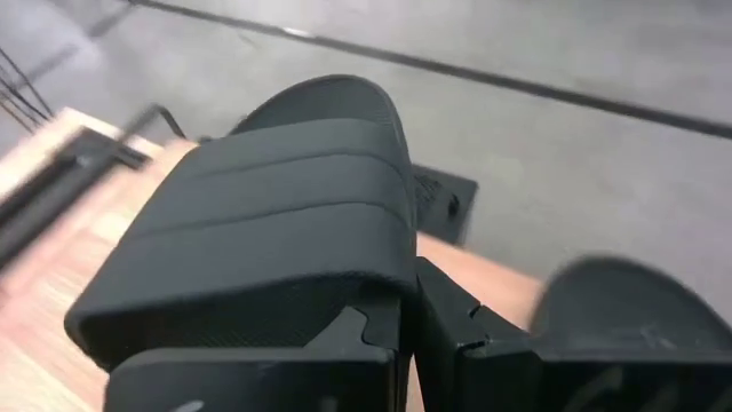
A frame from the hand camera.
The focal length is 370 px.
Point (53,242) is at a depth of 44.3cm.
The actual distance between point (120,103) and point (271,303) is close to 231.5cm.
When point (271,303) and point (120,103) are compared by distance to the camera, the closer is point (271,303).
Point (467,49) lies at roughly 188.2cm from the camera.
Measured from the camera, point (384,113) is 15.3cm away.
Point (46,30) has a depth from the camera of 247.7cm.
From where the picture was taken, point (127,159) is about 47.7cm away.
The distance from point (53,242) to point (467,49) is 189.5cm.
